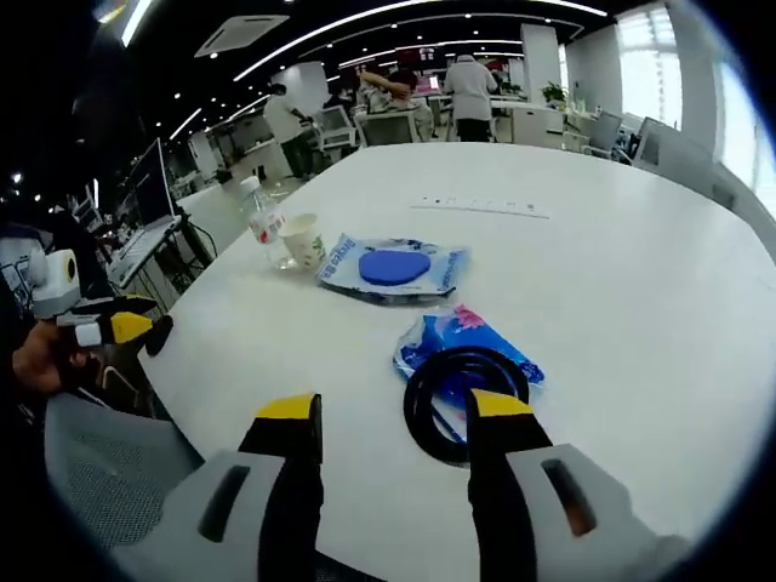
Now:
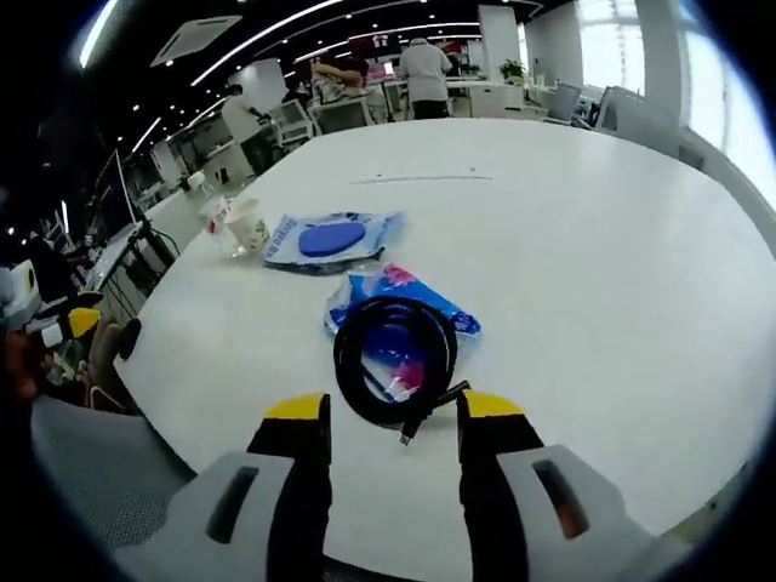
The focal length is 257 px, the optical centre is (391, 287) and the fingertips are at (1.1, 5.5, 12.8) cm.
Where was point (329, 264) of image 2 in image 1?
[395, 296]
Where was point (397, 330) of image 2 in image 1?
[472, 376]
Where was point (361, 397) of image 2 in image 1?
[429, 435]
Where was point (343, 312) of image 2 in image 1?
[414, 350]
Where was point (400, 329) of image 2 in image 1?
[476, 375]
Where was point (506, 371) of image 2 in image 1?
[563, 418]
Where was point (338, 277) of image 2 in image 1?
[405, 311]
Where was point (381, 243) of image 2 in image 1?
[450, 281]
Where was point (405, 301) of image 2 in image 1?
[485, 352]
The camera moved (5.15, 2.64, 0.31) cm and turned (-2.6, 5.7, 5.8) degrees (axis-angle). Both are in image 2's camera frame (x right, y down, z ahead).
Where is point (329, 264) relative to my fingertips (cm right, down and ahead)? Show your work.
In image 1: (395, 296)
Lens distortion: small
Without the rotation = (395, 296) rotated by (2.6, -5.7, -5.8) degrees = (370, 285)
Parallax in x = 370 − 329 = 41 px
Pixels from centre = 370 − 391 = -21 px
Depth = (focal length × move right − pixels from centre × move ahead) ÷ parallax = (257 × 5.15 − (-21) × 0.31) ÷ 41 = (1323.55 − (-6.51)) ÷ 41 = 1330.06 ÷ 41 = 32.4 cm
Right of the camera ≈ -8.1 cm
Down from the camera ≈ -2.9 cm
Offset = (right, down, depth) − fingertips = (-8.1, -2.9, 32.4) − (1.1, 5.5, 12.8) = (-9.2, -8.4, 19.6) cm
Between the fingers? no
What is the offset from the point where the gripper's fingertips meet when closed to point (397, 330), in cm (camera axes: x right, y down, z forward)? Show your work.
In image 1: (472, 376)
Lens distortion: too large to triangulate
Depth ≈ 21.9 cm
Right of the camera = (x − centre x) × depth ÷ focal length = (397 − 391) × 21.9 ÷ 257 = 0.5 cm
Down from the camera = (y − centre y) × depth ÷ focal length = (330 − 287) × 21.9 ÷ 257 = 3.7 cm
Offset = (right, down, depth) − fingertips = (0.5, 3.7, 21.9) − (1.1, 5.5, 12.8) = (-0.6, -1.8, 9.1) cm
Between the fingers? no
